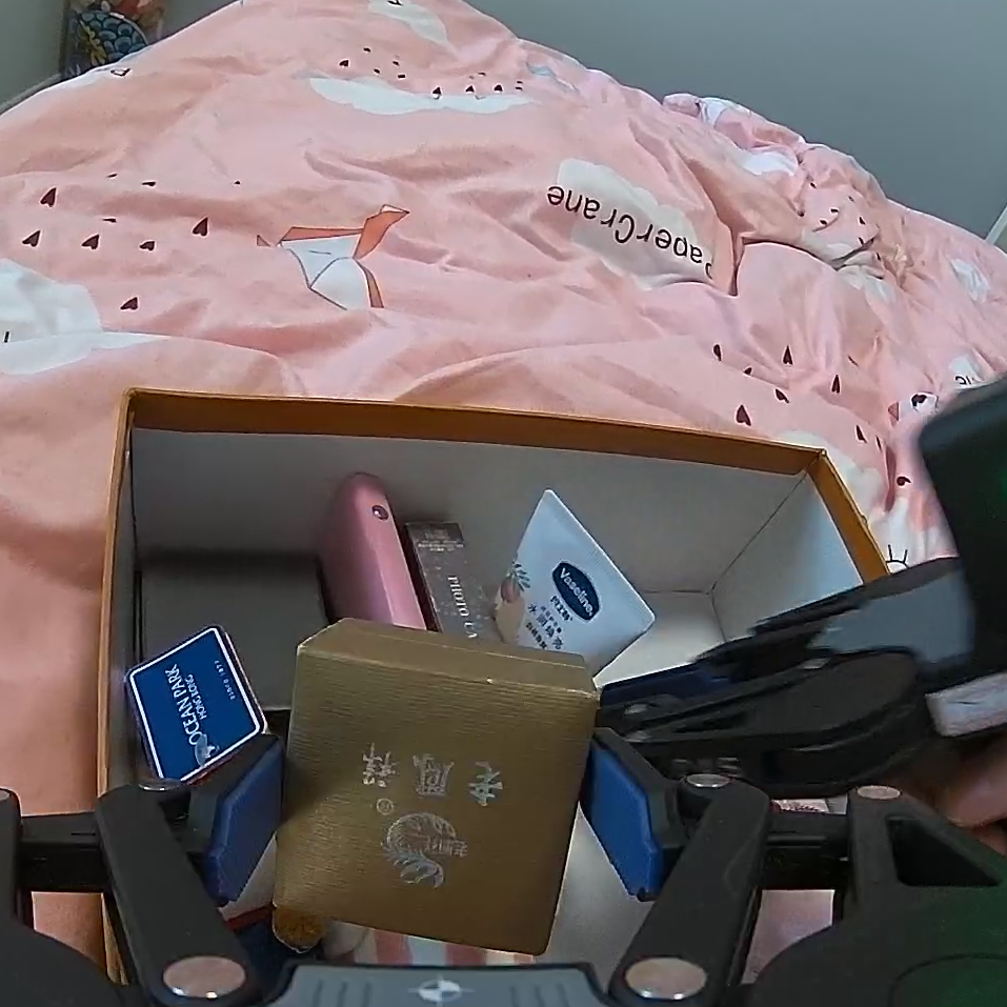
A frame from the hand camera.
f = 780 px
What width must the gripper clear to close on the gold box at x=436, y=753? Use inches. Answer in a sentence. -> From the image, the width of the gold box at x=436, y=753 is estimated at 1.9 inches.
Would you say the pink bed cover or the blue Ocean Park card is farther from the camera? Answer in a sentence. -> Between the pink bed cover and the blue Ocean Park card, the object deeper in the scene is the pink bed cover.
